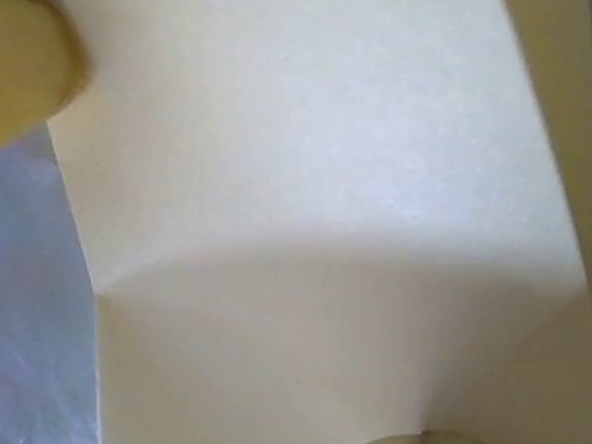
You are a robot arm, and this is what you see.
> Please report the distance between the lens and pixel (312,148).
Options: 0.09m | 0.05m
0.09m
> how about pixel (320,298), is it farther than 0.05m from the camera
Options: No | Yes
Yes
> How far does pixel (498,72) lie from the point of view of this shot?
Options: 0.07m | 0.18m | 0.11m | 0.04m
0.07m
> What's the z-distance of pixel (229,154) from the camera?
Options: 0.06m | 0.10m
0.10m
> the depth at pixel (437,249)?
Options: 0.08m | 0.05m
0.08m
